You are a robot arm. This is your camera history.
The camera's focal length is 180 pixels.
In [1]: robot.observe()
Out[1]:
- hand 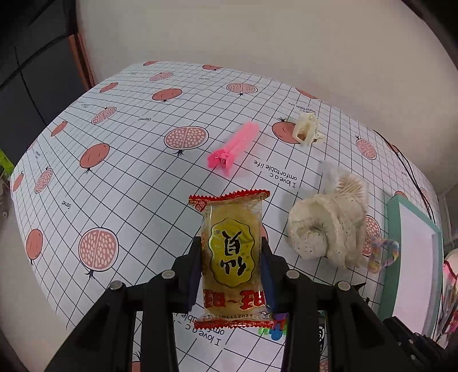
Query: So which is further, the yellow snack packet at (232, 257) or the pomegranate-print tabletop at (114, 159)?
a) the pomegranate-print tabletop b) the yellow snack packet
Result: a
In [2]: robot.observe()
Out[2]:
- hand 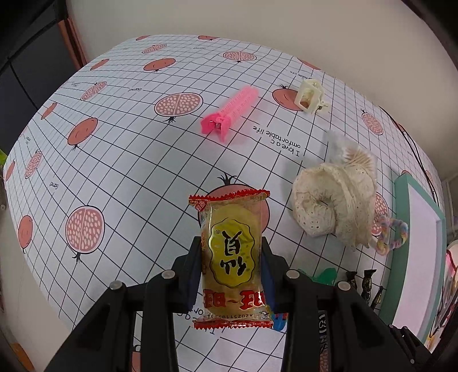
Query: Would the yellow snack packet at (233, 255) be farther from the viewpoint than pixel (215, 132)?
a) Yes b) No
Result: b
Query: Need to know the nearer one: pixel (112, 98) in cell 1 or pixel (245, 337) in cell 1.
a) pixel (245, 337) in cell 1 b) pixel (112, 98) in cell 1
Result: a
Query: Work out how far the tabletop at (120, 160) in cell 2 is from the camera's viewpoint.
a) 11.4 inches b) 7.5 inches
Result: b
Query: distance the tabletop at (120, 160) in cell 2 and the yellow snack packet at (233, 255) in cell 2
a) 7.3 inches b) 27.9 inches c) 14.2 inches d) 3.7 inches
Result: a
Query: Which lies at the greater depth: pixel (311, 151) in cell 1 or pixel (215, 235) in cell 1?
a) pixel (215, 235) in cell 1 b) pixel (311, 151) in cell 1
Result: b
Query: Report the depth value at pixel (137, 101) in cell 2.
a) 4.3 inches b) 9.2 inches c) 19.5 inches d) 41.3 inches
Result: b
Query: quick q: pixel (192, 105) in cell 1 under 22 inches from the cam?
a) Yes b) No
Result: a
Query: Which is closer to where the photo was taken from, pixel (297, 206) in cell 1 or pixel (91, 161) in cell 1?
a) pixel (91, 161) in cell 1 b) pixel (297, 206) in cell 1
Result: b
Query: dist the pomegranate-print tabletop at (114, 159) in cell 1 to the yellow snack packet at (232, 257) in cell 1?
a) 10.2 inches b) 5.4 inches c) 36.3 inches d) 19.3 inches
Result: a
